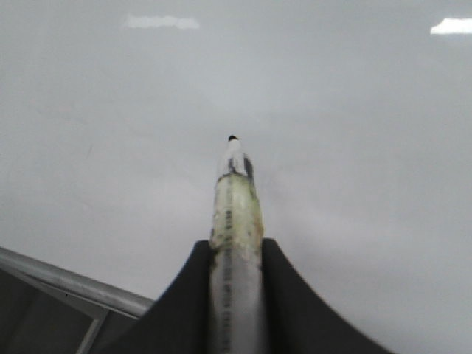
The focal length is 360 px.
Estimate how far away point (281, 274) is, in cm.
9.1
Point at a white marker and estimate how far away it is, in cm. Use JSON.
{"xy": [238, 328], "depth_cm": 7.9}
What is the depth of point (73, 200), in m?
0.304
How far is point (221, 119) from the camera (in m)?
0.226
